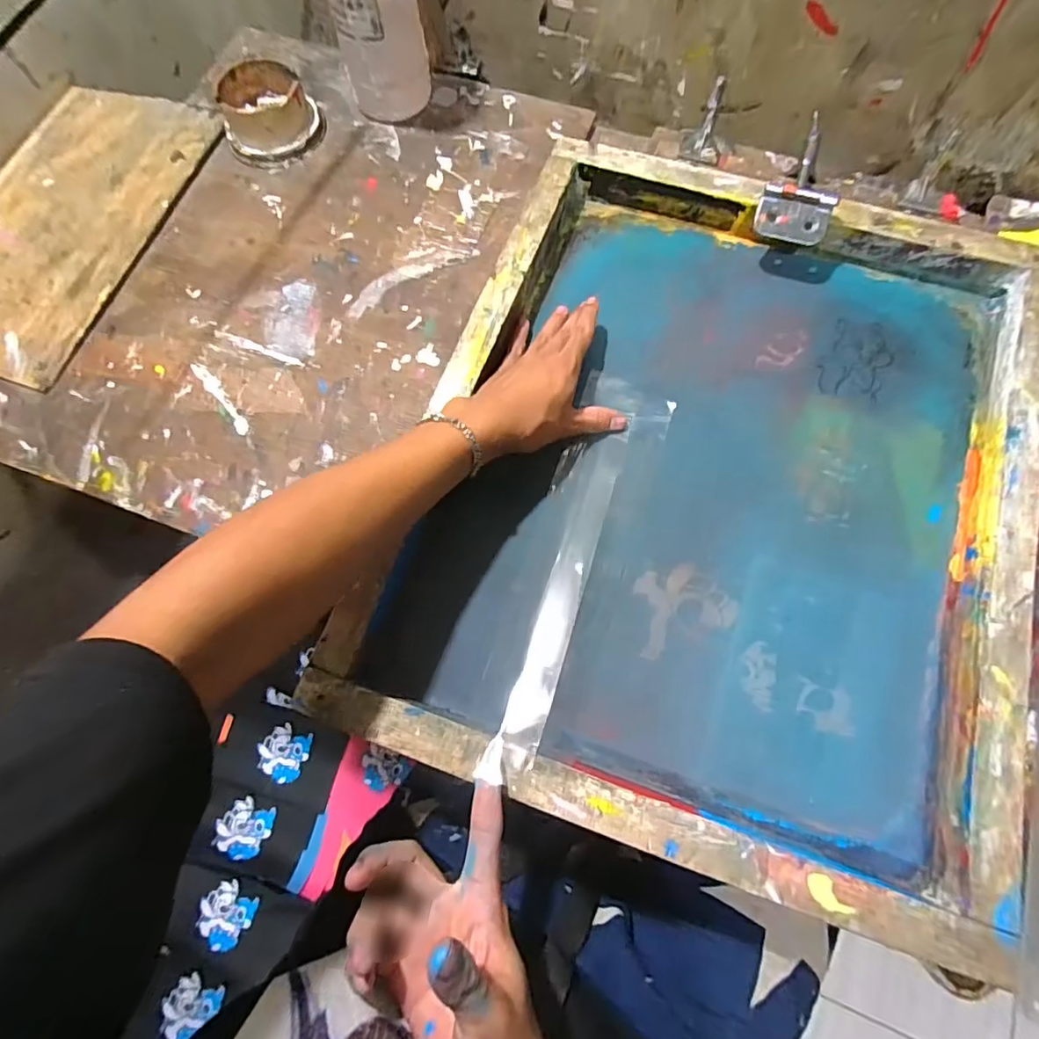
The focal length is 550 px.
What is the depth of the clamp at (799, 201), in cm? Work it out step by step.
Edge pixels: (818, 111), (769, 242)
Actual span ≈ 12.6 cm
Apparent span = √((818 - 769)² + (242 - 111)²) = 140 px
Depth = focal length × actual span / apparent span = 550 × 12.6 / 140 = 49.5 cm
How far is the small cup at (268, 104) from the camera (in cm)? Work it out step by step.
Edge pixels: (219, 109), (319, 109)
Actual span ≈ 10.5 cm
Apparent span = 319 - 219 = 100 px
Depth = focal length × actual span / apparent span = 550 × 10.5 / 100 = 57.8 cm
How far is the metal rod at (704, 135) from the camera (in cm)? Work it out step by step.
Edge pixels: (720, 75), (703, 163)
Actual span ≈ 8.3 cm
Apparent span = √((720 - 703)² + (163 - 75)²) = 90 px
Depth = focal length × actual span / apparent span = 550 × 8.3 / 90 = 50.7 cm
